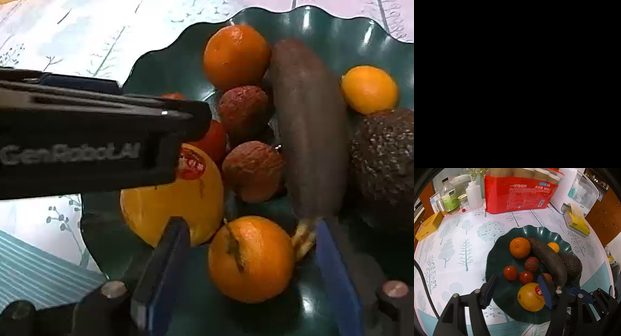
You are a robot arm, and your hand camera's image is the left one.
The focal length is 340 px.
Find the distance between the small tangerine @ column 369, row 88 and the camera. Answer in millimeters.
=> Roughly 175 millimeters.
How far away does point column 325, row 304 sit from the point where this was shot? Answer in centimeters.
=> About 14.2 centimeters from the camera.
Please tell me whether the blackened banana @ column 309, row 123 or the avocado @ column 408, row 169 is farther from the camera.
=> The blackened banana is farther.
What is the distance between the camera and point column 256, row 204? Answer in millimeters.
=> 179 millimeters from the camera.
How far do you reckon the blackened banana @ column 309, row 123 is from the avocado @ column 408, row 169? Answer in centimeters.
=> roughly 4.8 centimeters
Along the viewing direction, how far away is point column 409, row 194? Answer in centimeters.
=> Roughly 11.9 centimeters from the viewpoint.
